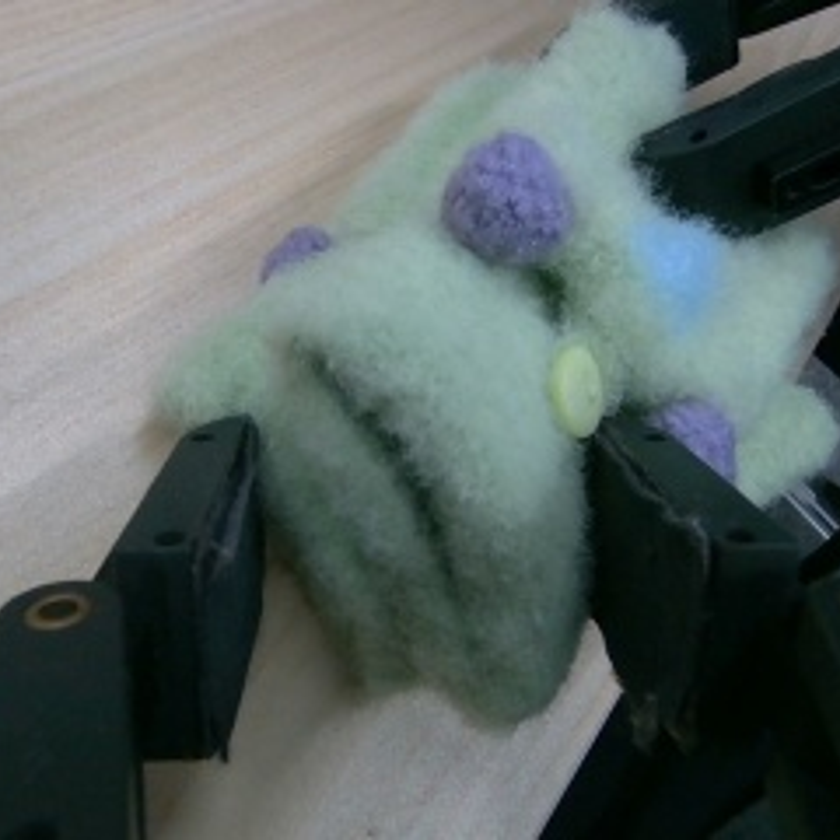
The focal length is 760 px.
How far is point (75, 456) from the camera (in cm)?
10.3
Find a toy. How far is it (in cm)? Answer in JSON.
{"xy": [505, 306], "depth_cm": 8.7}
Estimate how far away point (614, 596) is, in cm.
8.0
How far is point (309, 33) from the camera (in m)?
0.159
